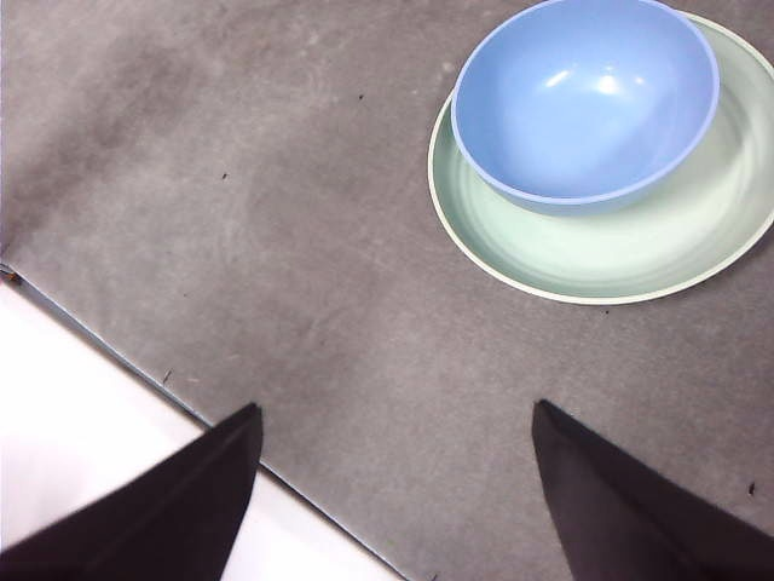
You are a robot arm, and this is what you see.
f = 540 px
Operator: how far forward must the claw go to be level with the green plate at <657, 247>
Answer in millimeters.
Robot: 191 millimeters
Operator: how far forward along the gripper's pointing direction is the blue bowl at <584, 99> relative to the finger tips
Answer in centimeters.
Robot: 27.2 centimeters
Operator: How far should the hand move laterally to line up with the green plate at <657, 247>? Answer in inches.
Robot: 5.7 inches right
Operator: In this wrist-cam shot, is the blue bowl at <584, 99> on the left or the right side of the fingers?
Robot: right
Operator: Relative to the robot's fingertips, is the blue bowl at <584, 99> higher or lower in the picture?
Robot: higher
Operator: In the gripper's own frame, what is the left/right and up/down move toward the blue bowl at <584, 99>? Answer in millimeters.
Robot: 122 millimeters right; 58 millimeters up
